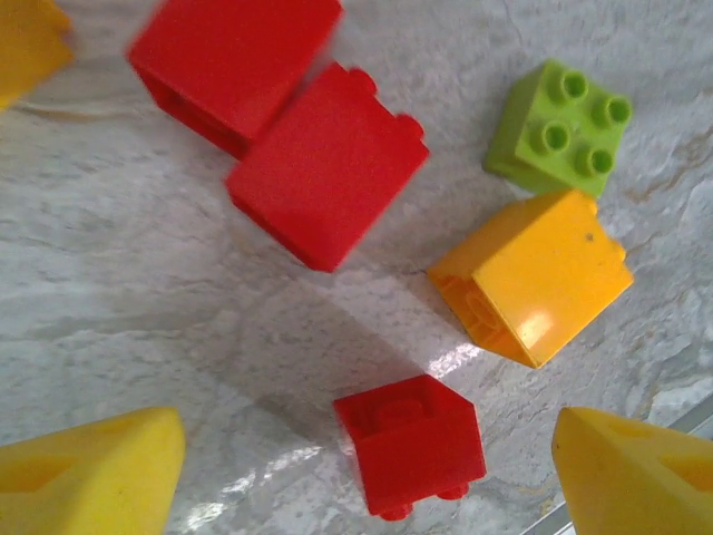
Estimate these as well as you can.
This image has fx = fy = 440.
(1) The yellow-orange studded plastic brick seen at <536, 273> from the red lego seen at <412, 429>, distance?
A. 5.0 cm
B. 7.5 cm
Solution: A
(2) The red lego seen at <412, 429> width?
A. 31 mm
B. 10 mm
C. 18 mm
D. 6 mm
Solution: A
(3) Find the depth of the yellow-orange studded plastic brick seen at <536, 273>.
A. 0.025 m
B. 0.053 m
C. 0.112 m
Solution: C
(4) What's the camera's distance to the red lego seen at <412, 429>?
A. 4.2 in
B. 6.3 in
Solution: A
